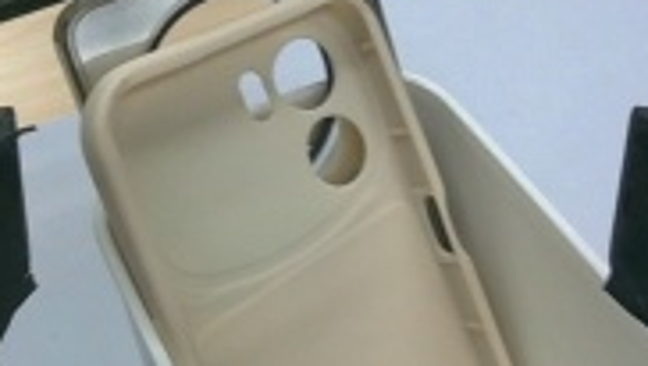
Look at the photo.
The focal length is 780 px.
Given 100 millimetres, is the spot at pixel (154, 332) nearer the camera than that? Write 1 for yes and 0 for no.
0
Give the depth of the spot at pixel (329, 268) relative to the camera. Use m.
Roughly 0.194 metres from the viewpoint.
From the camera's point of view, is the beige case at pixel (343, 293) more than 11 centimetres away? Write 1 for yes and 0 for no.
1
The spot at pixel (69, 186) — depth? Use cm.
About 29.6 centimetres from the camera.
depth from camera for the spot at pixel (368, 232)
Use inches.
Close to 7.9 inches.
